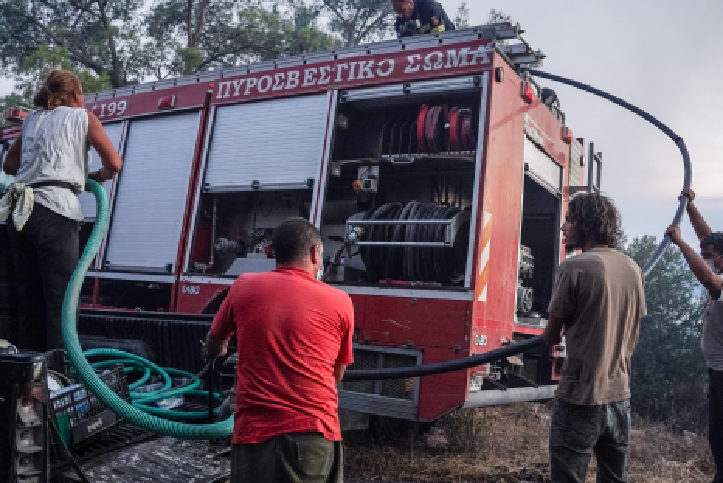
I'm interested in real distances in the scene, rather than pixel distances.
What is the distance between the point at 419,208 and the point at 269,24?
47.6 feet

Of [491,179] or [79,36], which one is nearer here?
[491,179]

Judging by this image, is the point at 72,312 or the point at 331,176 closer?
the point at 72,312

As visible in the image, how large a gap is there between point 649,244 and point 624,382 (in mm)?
29962

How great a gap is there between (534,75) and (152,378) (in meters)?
4.26

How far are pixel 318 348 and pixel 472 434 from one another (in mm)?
4531

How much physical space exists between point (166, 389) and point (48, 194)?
1.15 metres

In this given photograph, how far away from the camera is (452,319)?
4.47m

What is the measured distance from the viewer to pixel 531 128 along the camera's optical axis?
221 inches

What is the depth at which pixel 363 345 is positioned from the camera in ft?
15.5

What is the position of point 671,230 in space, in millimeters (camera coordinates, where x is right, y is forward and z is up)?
(2171, 4592, 77)

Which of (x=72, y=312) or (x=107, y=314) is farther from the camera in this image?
(x=107, y=314)

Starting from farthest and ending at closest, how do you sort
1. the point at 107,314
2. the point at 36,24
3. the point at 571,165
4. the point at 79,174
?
the point at 36,24 > the point at 571,165 > the point at 107,314 > the point at 79,174

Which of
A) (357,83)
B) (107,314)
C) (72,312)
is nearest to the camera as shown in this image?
(72,312)

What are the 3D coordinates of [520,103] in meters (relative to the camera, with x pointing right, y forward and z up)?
(1.29, 5.26, 1.12)

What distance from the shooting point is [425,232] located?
4.90 m

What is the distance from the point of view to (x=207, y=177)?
6101 millimetres

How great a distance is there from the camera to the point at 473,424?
681cm

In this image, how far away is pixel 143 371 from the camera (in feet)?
11.6

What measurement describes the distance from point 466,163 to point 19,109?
5289mm

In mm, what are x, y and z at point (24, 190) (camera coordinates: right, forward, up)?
(-1641, 3142, 249)

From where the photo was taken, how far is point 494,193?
188 inches

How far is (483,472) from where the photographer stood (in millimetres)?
5065
